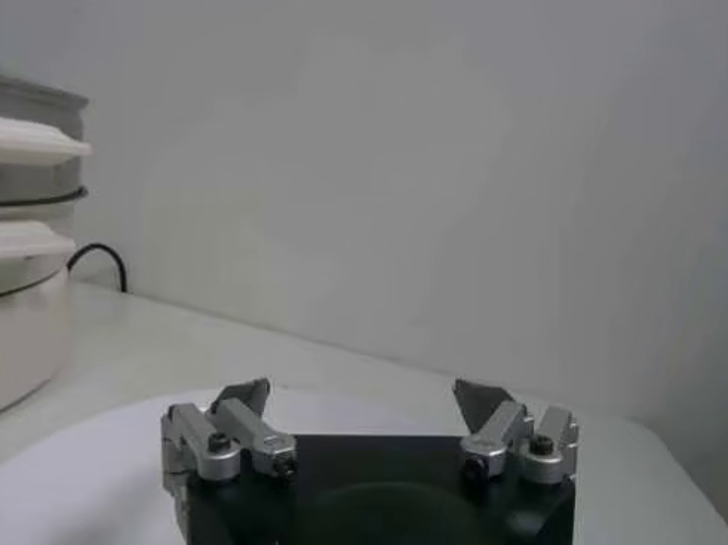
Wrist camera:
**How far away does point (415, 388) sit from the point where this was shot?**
19.2 inches or so.

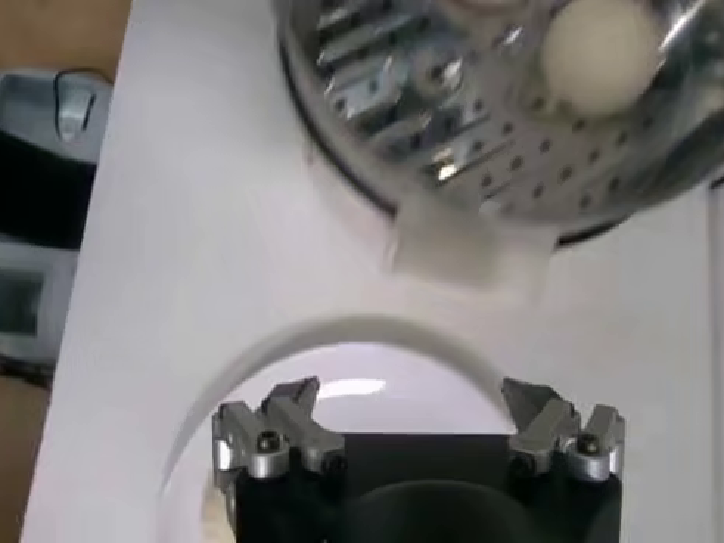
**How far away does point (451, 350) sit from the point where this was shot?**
17.2 inches or so.

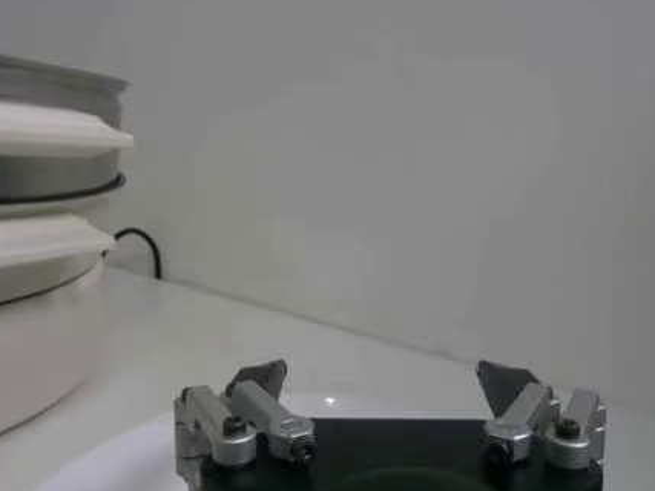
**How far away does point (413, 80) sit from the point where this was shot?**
19.0 inches or so.

